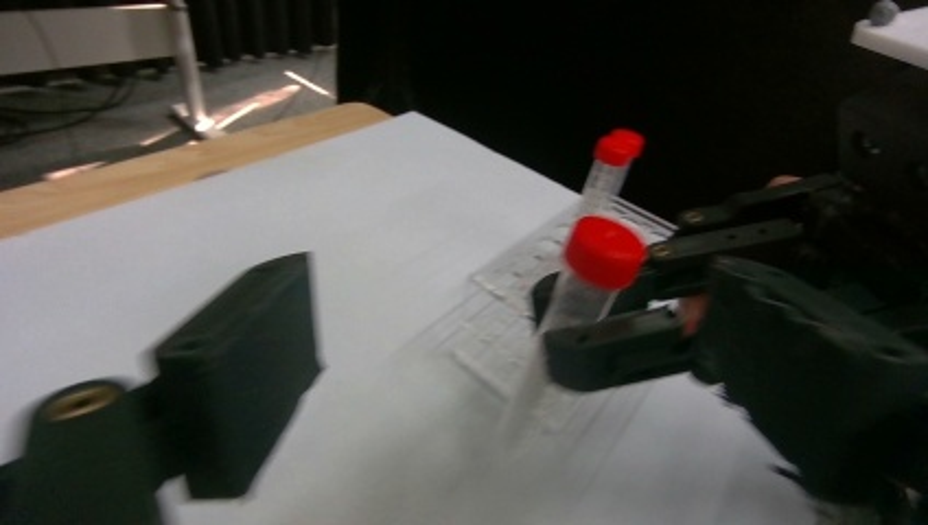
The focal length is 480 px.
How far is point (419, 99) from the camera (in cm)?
148.6
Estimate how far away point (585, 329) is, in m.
0.139
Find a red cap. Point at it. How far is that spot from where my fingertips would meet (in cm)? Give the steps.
Where the fingertips would meet: at (504, 295), depth ≈ 11.4 cm
Red cap: at (605, 252), depth ≈ 12.4 cm
Forward = object depth - fingertip depth = 12.4 - 11.4 = 1.0 cm
Right of the fingertips ≈ 2.7 cm
Down from the fingertips ≈ -1.0 cm
Total distance = √(forward² + right² + down²) = √(1.0² + 2.7² + (-1.0)²) = 3.0 cm
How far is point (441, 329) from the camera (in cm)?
32.6
